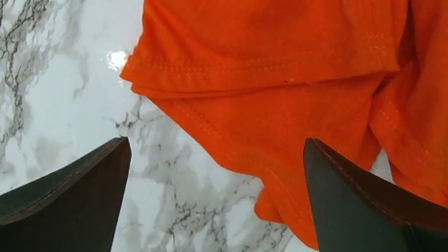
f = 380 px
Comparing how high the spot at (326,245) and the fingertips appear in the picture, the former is lower.
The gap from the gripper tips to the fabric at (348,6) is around 10.3 centimetres.
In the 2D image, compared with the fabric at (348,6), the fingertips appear lower.
